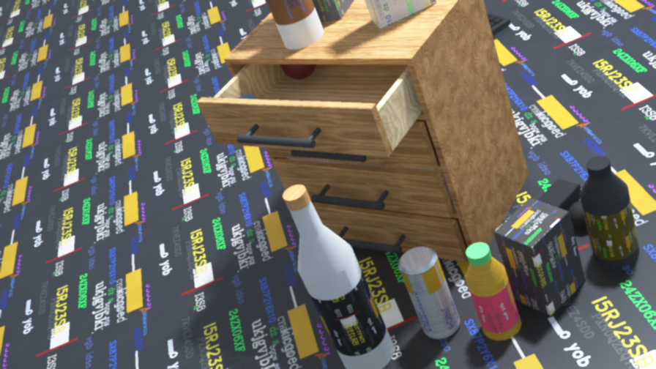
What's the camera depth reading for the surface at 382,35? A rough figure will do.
Approx. 119 centimeters.
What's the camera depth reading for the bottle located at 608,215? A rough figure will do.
Approx. 116 centimeters.
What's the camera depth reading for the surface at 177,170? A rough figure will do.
Approx. 183 centimeters.
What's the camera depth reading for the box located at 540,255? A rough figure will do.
Approx. 113 centimeters.
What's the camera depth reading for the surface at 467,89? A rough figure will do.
Approx. 124 centimeters.
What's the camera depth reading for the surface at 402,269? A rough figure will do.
Approx. 116 centimeters.
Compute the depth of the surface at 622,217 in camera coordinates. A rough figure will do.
Approx. 116 centimeters.
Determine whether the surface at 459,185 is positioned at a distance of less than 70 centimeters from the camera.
No.
